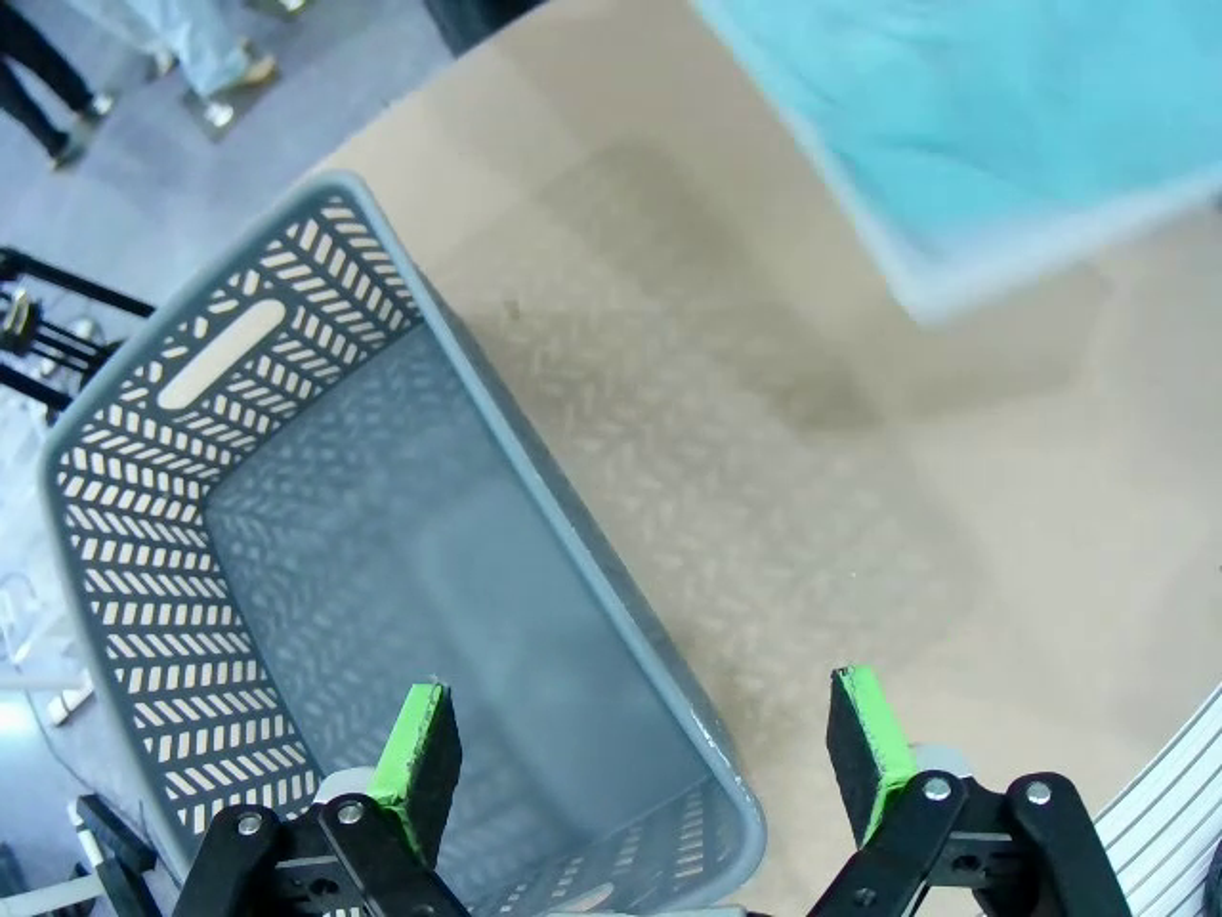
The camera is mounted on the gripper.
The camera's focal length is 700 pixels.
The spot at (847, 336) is 0cm above the tabletop.
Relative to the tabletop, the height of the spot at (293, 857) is 25cm.
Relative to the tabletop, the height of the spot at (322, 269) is 9cm.
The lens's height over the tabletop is 33cm.
